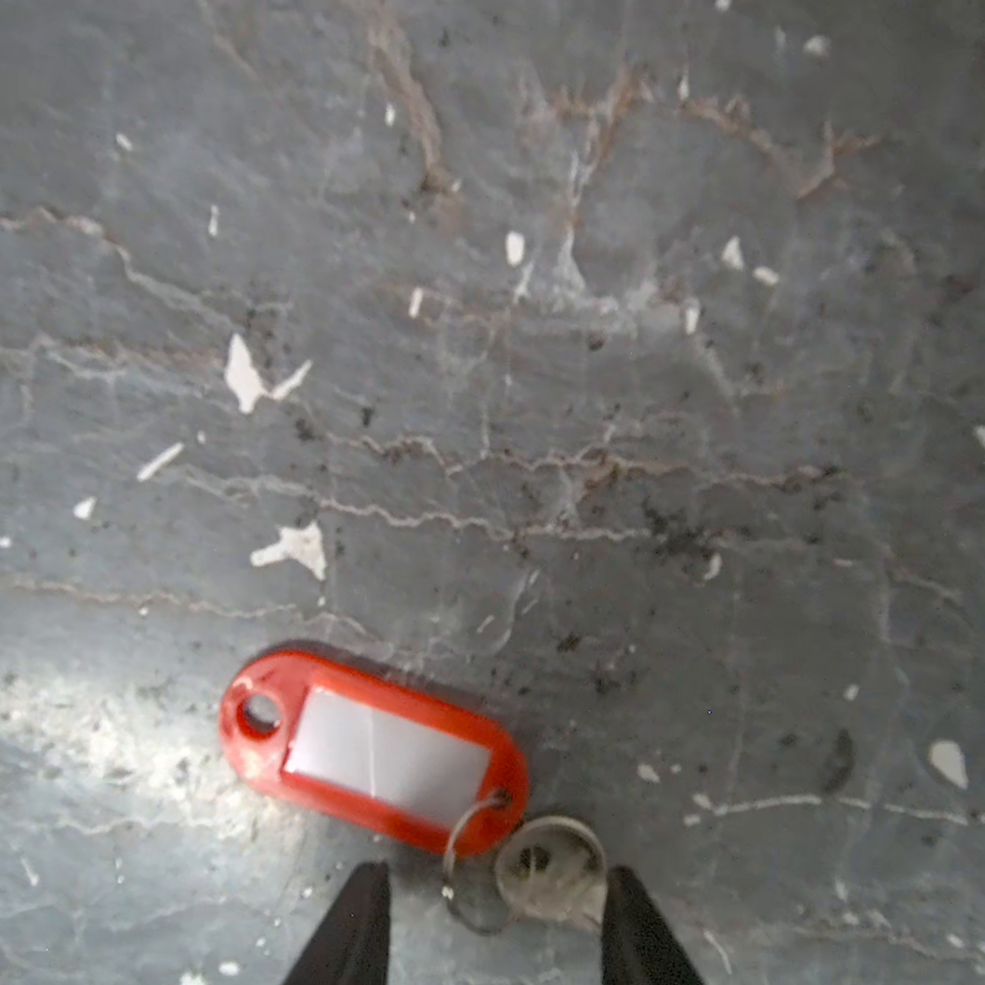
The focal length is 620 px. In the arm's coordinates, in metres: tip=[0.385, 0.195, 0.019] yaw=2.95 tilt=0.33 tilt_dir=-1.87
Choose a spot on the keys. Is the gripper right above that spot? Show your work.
Keys: at (377, 742)
Where the gripper would land: (487, 861)
Error right in the image: about -0.016 m
Error up in the image: about 0.021 m
Image right, in the arm's axes = (cos(yaw), sin(yaw)) = (cos(2.95), sin(2.95)) = (-0.982, 0.190)
Image up, in the arm's axes = (-sin(yaw), cos(yaw)) = (-0.190, -0.982)
Move = error right * image right + error up * image up = -0.016 * (-0.982, 0.190) + 0.021 * (-0.190, -0.982) = (0.012, -0.024) m
Target = tip + move = (0.385, 0.195) + (0.012, -0.024) = (0.397, 0.171) m
Distance to move = sqrt(0.012^2 + (-0.024)^2) = 0.027 m
Lined up (within 0.02 m)? 0.027 >= 0.02, so no
